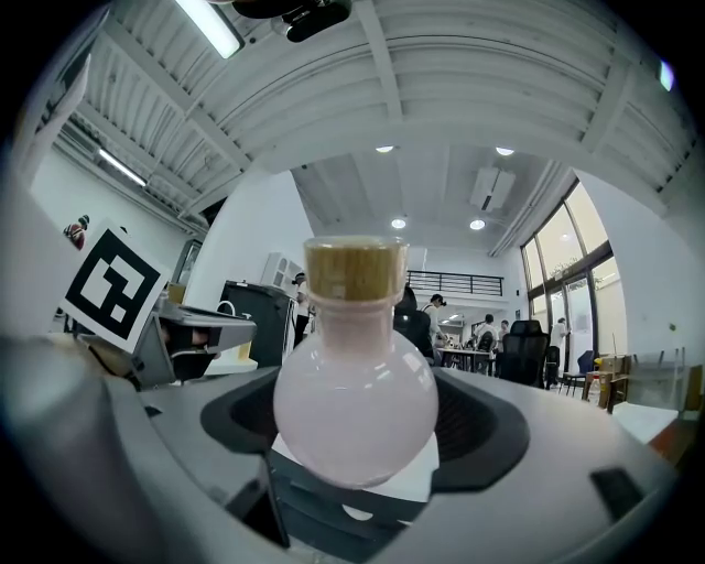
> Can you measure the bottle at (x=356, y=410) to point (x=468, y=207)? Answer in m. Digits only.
7.19
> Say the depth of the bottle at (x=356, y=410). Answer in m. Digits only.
0.05
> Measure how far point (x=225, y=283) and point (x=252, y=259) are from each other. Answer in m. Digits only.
1.26
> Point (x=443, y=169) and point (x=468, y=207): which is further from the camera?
point (x=468, y=207)
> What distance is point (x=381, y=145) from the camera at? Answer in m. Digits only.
1.19
